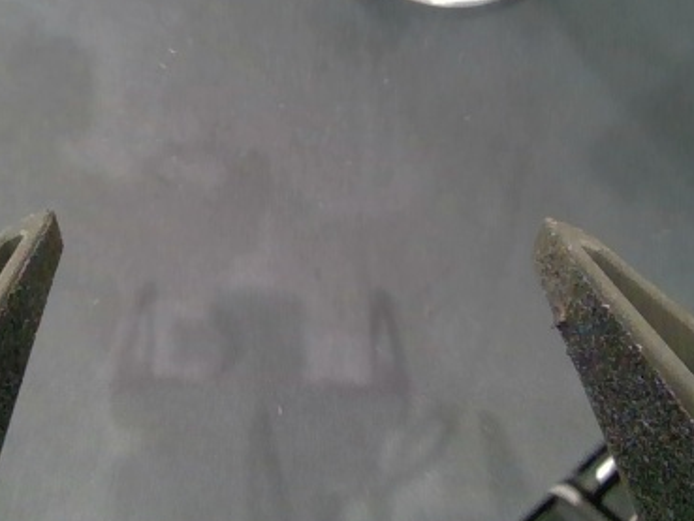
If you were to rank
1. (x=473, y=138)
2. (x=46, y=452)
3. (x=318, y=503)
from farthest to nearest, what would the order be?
1. (x=473, y=138)
2. (x=318, y=503)
3. (x=46, y=452)

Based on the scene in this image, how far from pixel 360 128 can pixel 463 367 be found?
0.396 ft

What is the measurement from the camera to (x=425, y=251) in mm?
294

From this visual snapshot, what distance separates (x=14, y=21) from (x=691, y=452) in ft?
0.946

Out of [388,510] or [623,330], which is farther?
[388,510]

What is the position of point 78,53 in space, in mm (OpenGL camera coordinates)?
(-122, 94, -260)

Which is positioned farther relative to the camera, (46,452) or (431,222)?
(431,222)

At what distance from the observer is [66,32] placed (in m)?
0.259

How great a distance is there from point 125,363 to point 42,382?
0.123 feet

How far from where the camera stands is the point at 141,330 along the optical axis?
0.263m

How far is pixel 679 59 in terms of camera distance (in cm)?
32.4

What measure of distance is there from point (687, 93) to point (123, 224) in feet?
0.914

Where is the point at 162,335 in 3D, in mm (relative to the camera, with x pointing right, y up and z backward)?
(-83, -34, -265)

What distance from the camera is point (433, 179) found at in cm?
29.5

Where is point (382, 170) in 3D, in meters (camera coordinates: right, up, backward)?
(0.015, 0.042, -0.290)

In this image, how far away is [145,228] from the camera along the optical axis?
26.5 centimetres

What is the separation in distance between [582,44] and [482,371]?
0.164 metres

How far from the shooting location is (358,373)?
11.22 inches

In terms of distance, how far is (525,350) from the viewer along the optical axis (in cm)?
30.3

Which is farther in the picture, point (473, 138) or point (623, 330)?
point (473, 138)

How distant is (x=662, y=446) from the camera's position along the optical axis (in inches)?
3.64

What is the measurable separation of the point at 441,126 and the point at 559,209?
0.069 metres

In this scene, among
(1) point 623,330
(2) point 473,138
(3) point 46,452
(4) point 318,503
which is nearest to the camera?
(1) point 623,330
